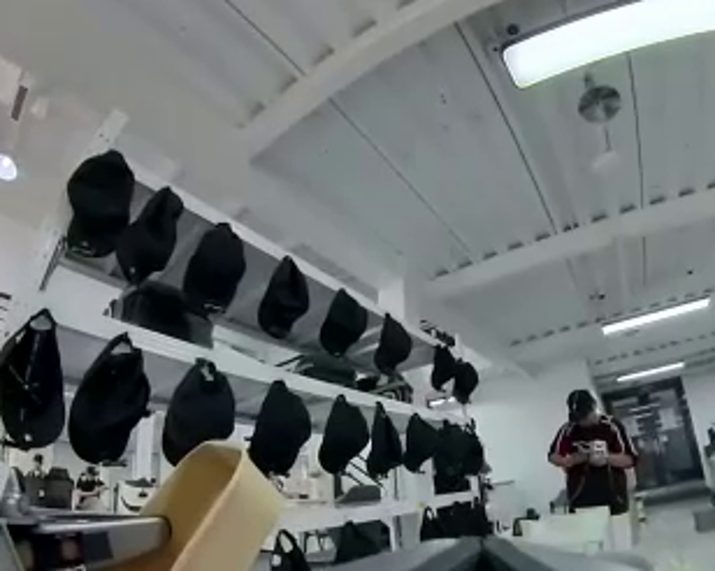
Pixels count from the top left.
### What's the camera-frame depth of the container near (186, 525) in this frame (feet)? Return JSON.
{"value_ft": 0.9}

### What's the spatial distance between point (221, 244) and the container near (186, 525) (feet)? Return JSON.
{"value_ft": 2.7}

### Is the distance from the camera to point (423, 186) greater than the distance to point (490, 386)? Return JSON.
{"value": false}

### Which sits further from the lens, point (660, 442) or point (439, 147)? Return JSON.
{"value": "point (660, 442)"}

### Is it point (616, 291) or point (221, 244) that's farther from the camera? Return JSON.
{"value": "point (616, 291)"}

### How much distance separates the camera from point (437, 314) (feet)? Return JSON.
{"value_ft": 10.6}

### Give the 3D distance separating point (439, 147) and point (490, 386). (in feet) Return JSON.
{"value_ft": 12.6}

